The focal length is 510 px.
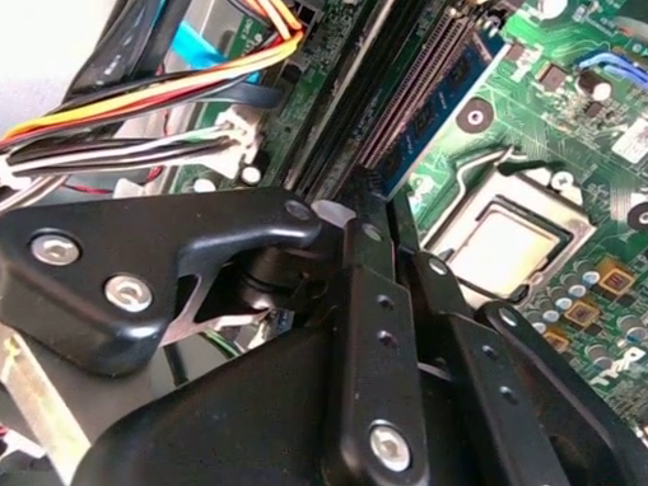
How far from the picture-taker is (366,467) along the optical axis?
0.206 ft

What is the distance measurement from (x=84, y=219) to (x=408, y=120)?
0.355ft

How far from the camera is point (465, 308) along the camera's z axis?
117mm

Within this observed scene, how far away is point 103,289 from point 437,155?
0.128 metres

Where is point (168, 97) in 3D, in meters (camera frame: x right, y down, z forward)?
(-0.037, -0.035, 0.121)

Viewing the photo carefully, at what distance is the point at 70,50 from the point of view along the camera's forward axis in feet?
0.591

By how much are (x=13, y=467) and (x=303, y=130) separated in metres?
0.164

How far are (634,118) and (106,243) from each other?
0.163 m

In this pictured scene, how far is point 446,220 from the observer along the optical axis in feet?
0.601

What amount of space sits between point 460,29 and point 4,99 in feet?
0.550

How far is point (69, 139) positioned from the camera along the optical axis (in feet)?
0.417

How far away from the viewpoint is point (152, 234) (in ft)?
0.289

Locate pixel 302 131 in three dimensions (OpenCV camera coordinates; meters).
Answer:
(-0.007, -0.037, 0.166)

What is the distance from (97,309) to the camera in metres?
0.070

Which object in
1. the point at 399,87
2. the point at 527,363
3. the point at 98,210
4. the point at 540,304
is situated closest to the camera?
the point at 98,210

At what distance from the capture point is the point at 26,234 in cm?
7.5

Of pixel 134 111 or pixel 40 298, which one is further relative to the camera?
pixel 134 111

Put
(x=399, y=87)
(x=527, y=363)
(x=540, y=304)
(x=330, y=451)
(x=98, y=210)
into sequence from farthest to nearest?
(x=540, y=304) > (x=399, y=87) > (x=527, y=363) > (x=98, y=210) > (x=330, y=451)

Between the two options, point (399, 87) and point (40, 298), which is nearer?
point (40, 298)

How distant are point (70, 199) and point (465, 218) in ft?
0.523

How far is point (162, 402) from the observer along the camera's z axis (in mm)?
66

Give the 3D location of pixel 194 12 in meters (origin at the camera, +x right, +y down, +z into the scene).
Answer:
(-0.042, -0.075, 0.164)

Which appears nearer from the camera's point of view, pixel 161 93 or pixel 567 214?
pixel 161 93
